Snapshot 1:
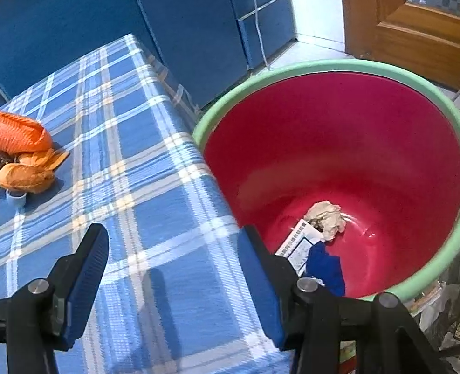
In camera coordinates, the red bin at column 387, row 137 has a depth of 0.29 metres.
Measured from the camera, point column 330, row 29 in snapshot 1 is 1.15 metres away.
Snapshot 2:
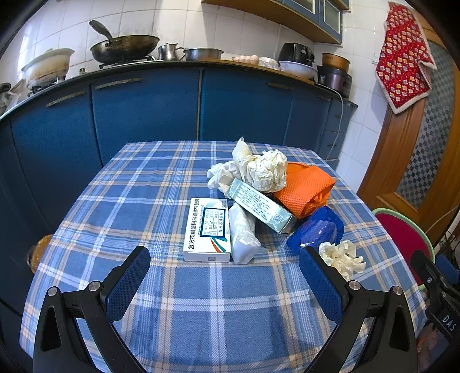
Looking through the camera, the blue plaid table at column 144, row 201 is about 0.25 metres away.
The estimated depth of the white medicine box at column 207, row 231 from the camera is 0.19 metres.
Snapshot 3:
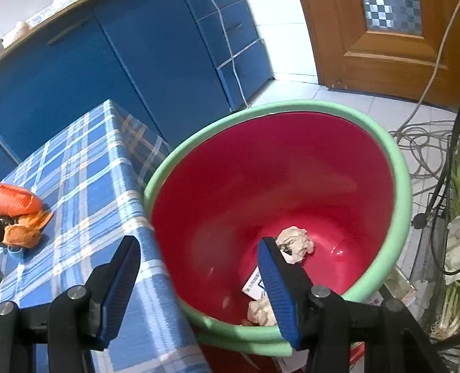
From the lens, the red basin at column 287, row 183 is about 0.36 metres away.
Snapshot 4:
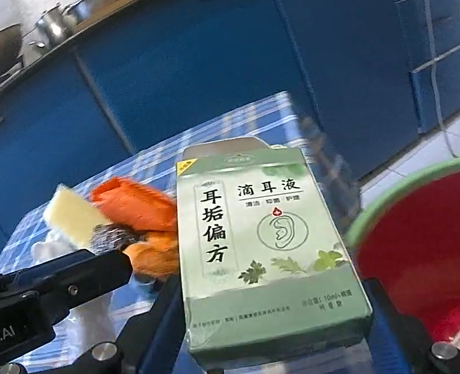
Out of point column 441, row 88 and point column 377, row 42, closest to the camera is point column 377, row 42.
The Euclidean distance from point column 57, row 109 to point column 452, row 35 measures 1.24 metres.
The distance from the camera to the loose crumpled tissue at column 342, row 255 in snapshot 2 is 0.15 metres.
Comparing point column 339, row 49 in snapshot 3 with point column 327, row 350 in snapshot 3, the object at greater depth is point column 339, row 49 in snapshot 3.
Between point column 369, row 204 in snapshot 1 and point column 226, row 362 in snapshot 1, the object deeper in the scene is point column 369, row 204 in snapshot 1.
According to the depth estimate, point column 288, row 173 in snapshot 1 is 0.38 metres from the camera.
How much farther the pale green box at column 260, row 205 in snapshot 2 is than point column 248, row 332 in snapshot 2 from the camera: 0.07 metres.
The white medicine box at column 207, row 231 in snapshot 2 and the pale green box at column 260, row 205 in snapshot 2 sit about 0.07 metres from each other.
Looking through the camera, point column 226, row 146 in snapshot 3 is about 0.31 metres away.
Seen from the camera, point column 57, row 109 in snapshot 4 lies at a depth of 0.68 metres.
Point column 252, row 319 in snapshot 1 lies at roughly 0.13 metres from the camera.
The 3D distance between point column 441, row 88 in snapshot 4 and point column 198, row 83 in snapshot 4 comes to 0.86 metres.
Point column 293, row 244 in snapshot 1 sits 0.40 metres from the camera.
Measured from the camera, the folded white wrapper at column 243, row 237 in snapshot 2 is 0.17 metres away.
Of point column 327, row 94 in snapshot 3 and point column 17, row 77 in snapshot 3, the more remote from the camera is point column 327, row 94 in snapshot 3.
